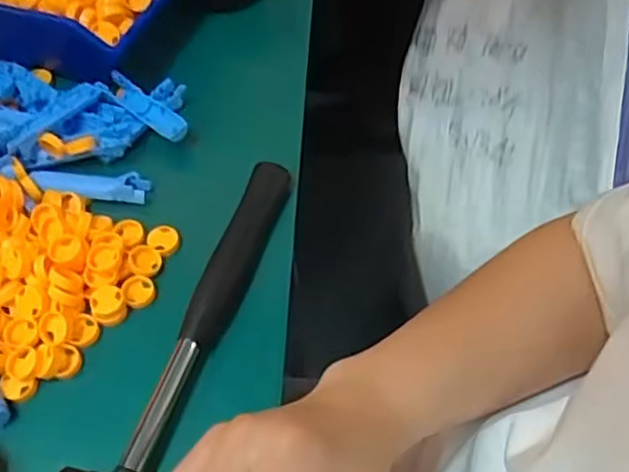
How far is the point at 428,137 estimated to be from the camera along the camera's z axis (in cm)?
85.2

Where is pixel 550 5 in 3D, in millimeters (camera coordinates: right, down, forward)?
(271, -259, 807)

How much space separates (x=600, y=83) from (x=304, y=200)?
1.963ft

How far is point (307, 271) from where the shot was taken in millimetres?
1188

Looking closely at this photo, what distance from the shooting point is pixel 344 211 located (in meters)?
1.29

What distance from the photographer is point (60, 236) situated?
1.306ft

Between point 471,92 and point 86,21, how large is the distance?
1.696 ft

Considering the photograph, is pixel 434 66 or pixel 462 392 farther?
pixel 434 66

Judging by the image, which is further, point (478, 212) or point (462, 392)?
point (478, 212)

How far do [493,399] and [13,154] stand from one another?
0.33 metres

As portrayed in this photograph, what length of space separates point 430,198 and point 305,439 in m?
0.63

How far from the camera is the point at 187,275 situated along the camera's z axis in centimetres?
66.5

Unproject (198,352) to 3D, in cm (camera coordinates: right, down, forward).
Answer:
(-6.4, 6.5, 35.8)

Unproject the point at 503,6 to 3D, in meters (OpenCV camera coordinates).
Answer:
(0.220, -0.263, 0.820)

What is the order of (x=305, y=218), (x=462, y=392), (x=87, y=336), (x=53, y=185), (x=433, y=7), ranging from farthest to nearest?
(x=305, y=218)
(x=433, y=7)
(x=53, y=185)
(x=87, y=336)
(x=462, y=392)

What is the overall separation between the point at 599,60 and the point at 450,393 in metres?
0.62

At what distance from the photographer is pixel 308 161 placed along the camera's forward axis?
135.9 cm

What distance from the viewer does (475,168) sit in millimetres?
856

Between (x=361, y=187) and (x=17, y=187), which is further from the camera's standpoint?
(x=361, y=187)

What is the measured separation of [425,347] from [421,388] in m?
0.03

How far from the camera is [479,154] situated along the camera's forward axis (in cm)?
85.7

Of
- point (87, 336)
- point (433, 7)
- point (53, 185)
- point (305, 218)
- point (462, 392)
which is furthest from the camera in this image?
point (305, 218)

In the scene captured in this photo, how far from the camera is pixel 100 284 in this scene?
15.36 inches
